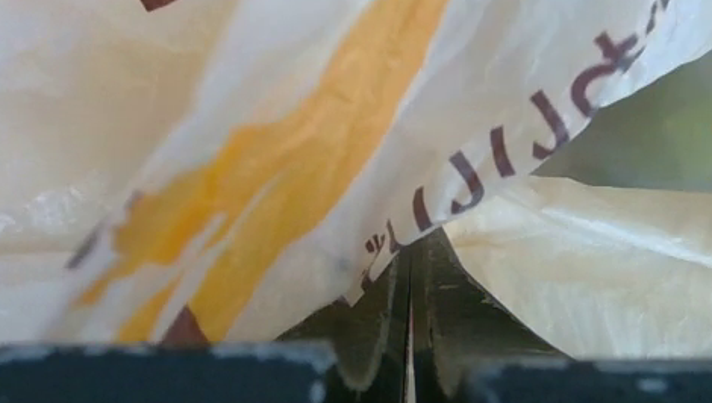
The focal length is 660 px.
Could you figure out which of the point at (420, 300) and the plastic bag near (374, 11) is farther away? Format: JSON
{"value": "plastic bag near (374, 11)"}

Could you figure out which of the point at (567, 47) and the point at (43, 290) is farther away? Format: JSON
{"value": "point at (43, 290)"}

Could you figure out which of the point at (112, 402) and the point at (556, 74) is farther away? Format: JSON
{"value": "point at (556, 74)"}

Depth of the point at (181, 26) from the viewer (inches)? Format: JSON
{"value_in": 6.4}

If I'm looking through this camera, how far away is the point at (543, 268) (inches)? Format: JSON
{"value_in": 6.6}

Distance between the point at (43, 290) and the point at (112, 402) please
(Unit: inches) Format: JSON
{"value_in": 5.7}

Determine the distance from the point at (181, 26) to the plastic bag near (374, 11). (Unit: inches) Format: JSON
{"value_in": 2.0}

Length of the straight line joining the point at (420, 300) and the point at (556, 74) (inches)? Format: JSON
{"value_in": 2.6}

